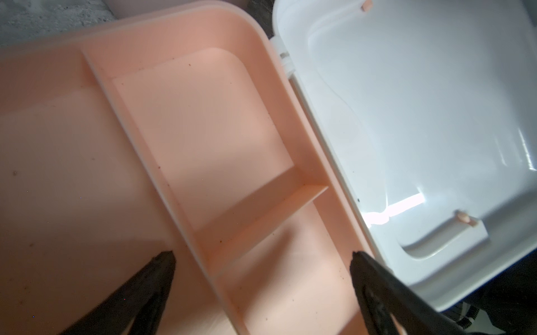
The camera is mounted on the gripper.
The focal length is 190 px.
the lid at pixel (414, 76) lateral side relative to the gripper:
Right.
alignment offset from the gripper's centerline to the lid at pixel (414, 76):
10.5 centimeters to the right, 7.8 centimeters up.
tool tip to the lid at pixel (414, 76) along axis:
7.9 centimeters.
